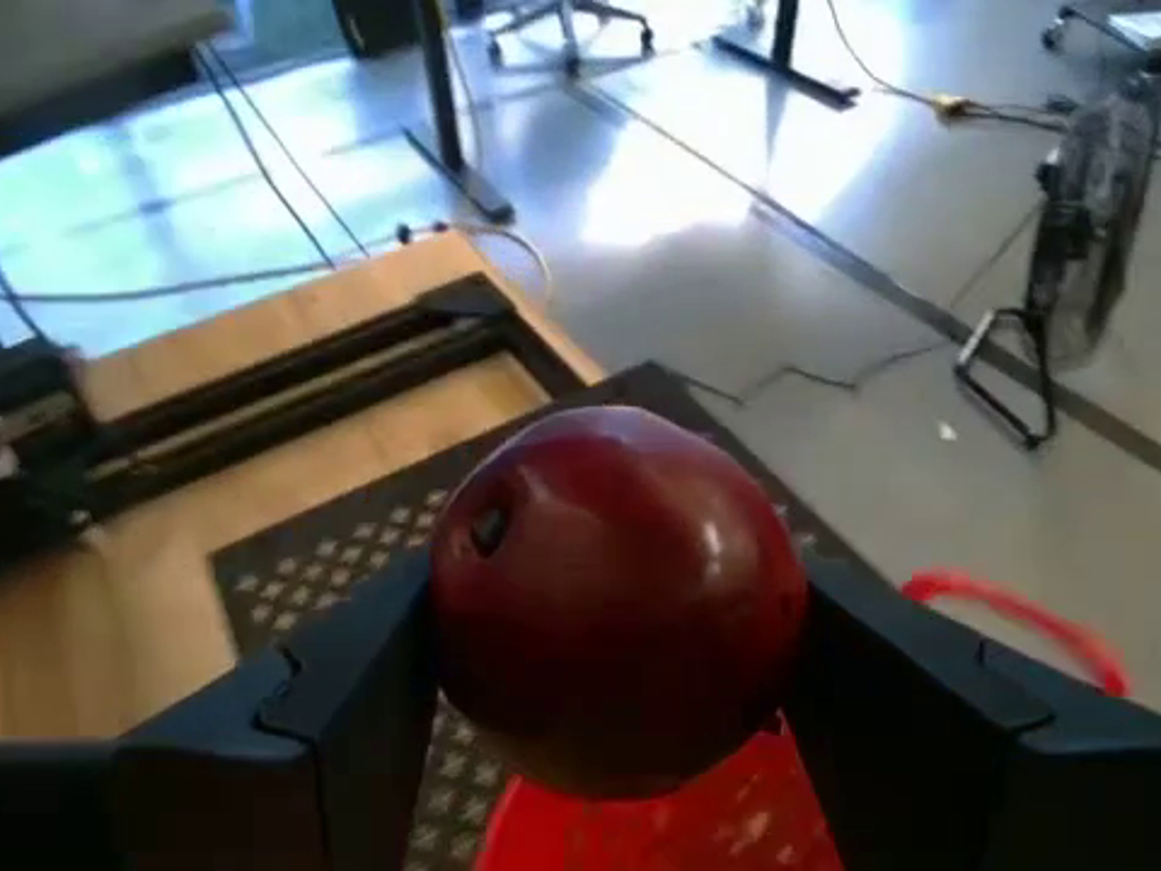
A grasp on the dark red apple requires a jaw opening of about 0.04 m.
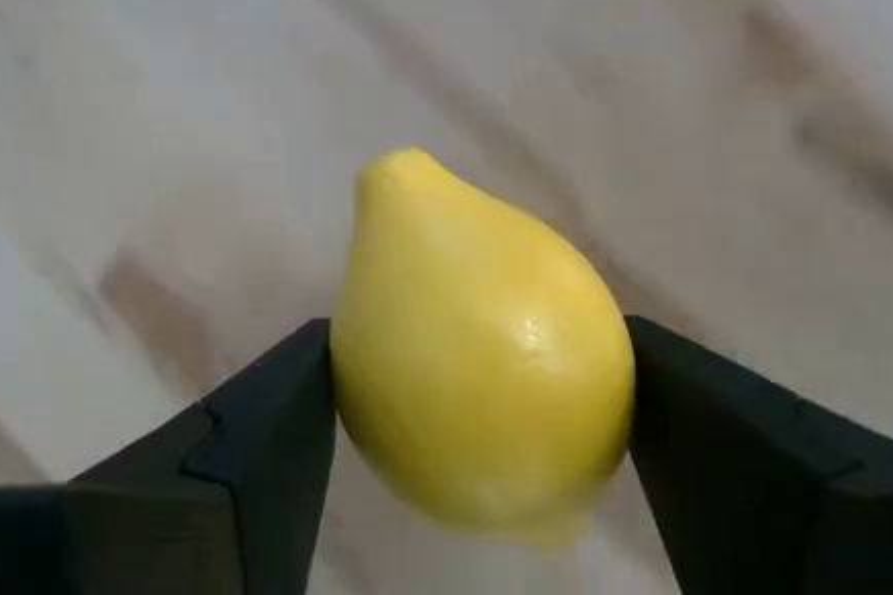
A grasp on the lemon requires a jaw opening of about 0.04 m.
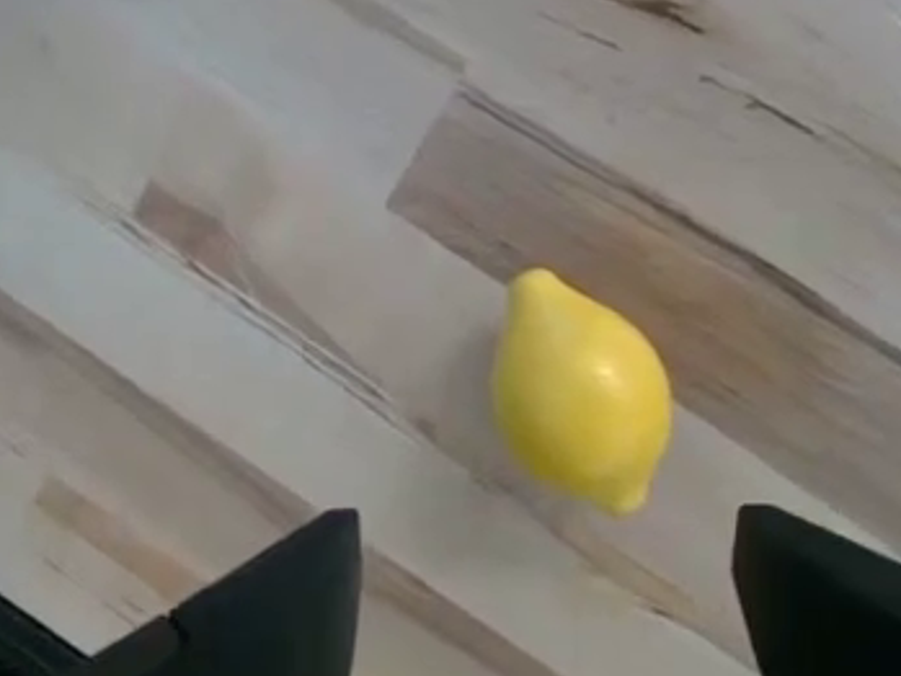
A grasp on the yellow lemon requires a jaw opening of about 0.05 m.
